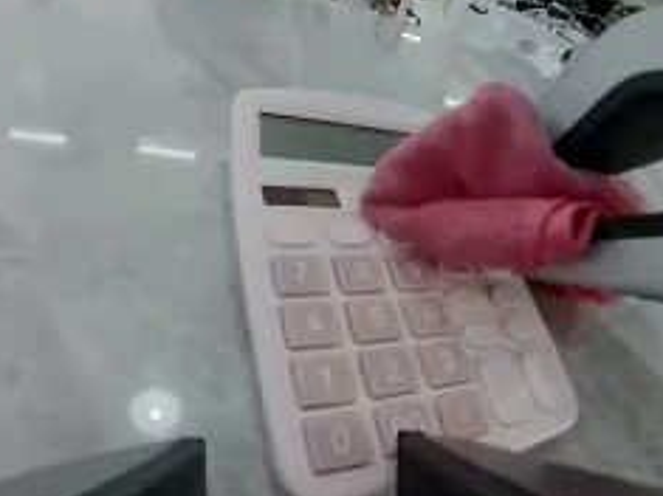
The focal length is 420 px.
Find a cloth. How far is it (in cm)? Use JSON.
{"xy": [481, 198], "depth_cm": 13.2}
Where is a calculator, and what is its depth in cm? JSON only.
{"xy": [370, 339], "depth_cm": 12.7}
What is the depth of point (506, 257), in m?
0.12
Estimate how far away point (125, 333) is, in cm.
12.6
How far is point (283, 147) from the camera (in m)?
0.16
